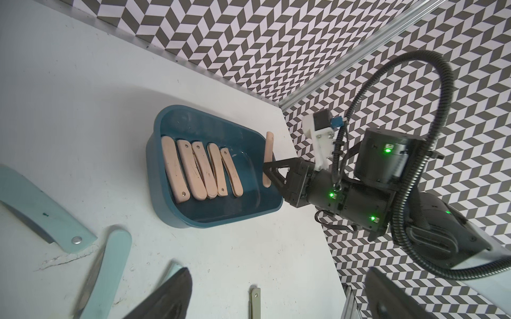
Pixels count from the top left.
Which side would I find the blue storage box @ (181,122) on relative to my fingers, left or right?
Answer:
left
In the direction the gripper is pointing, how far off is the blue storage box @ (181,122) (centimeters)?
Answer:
22.2 cm
